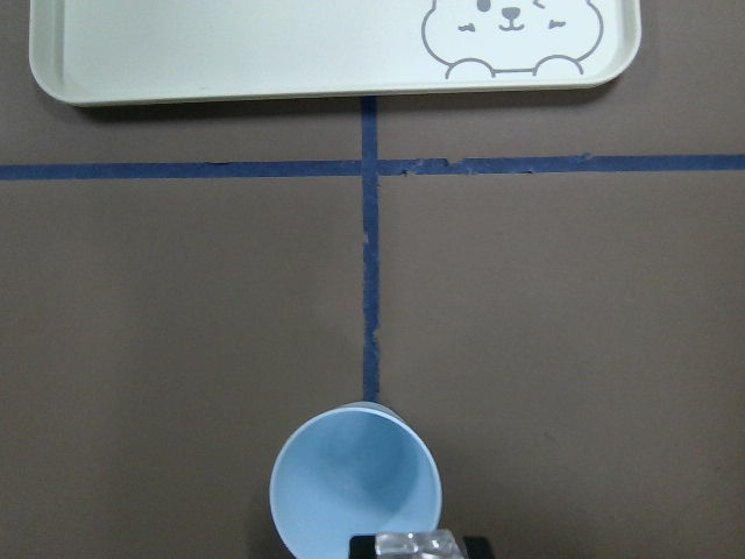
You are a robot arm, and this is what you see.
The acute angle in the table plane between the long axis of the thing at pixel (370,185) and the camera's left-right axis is 90°.
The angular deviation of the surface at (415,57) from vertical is 88°.
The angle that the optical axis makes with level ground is 86°.
